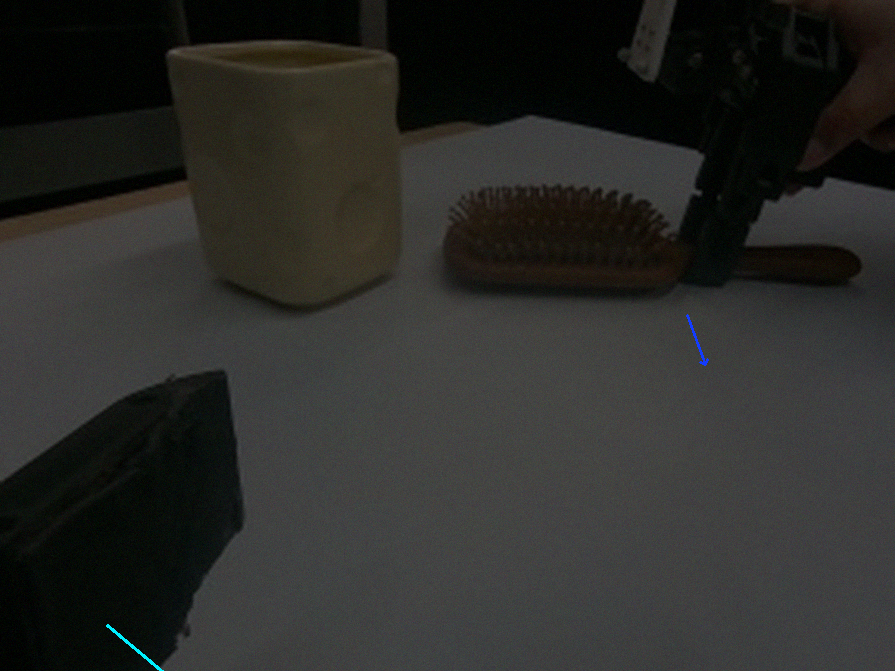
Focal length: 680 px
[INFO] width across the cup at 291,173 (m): 0.10
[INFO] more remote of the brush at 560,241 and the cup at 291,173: brush
